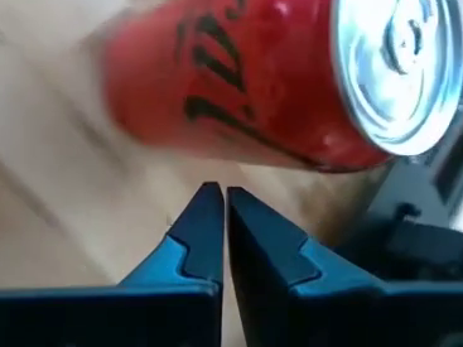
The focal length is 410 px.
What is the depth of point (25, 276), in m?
0.166
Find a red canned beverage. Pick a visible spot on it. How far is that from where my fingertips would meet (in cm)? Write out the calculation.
Where the fingertips would meet: pixel (234, 201), depth ≈ 10.9 cm
Red canned beverage: pixel (292, 67), depth ≈ 9.1 cm
Ahead = object depth - fingertip depth = 9.1 - 10.9 = -1.8 cm
Right of the fingertips ≈ 1.1 cm
Down from the fingertips ≈ -3.3 cm
Straight-line distance = √(ahead² + right² + down²) = √((-1.8)² + 1.1² + (-3.3)²) = 3.9 cm
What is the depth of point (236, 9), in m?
0.103
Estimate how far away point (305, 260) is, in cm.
6.5
